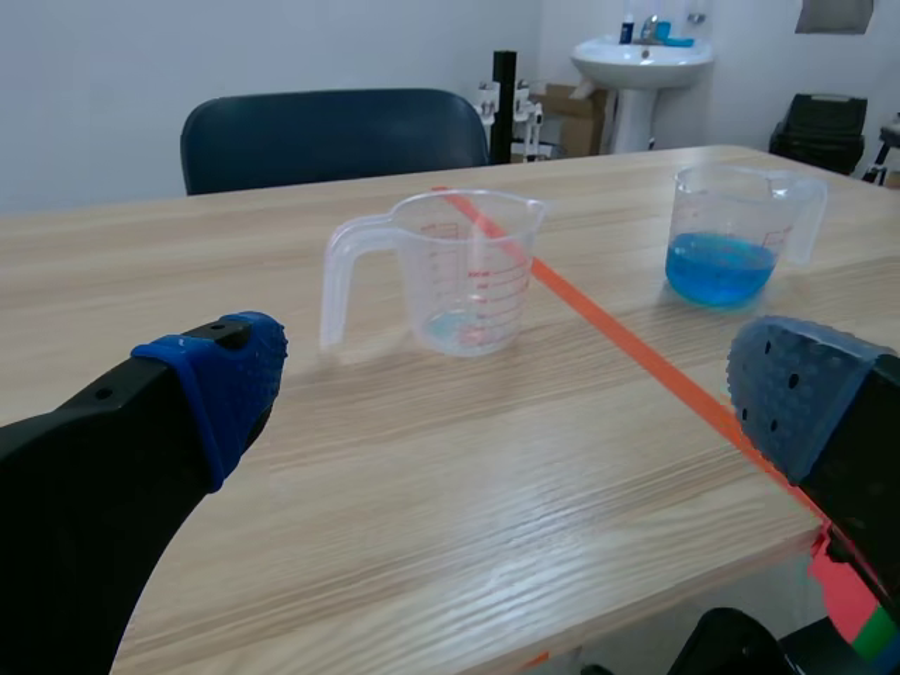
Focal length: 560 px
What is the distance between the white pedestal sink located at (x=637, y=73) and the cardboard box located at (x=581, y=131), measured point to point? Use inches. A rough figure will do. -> About 15 inches.
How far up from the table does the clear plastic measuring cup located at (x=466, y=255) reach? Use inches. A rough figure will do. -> About 3 inches.
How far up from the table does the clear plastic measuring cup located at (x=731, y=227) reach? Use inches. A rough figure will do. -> About 3 inches.
